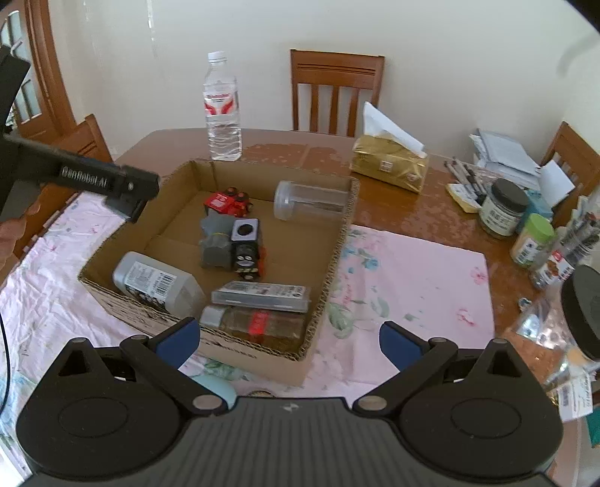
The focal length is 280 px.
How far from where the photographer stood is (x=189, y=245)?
344mm

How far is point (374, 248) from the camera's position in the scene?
1.167 ft

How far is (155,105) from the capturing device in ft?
4.175

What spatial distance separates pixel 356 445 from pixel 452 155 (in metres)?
1.397

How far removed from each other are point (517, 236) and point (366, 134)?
33.0 centimetres

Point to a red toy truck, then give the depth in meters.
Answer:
(227, 202), 0.359 meters

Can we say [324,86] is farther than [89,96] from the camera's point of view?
No

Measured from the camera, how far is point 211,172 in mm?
393

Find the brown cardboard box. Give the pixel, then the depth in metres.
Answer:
(339,243), 0.261 metres

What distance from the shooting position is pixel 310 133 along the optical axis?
0.602 meters

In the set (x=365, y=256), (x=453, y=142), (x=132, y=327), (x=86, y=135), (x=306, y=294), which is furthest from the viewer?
(x=453, y=142)

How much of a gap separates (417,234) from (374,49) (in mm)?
961

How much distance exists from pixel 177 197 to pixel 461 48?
3.936 ft

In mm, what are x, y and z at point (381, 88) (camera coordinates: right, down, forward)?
(384, -715, 991)

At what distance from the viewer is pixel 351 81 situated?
3.138 feet

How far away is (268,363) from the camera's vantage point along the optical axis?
205 mm

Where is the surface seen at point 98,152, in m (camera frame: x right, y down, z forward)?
(-0.493, -0.267, 0.556)

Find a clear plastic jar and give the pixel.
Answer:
(311, 200)

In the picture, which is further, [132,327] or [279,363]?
[132,327]

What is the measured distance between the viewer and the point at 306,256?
12.97 inches
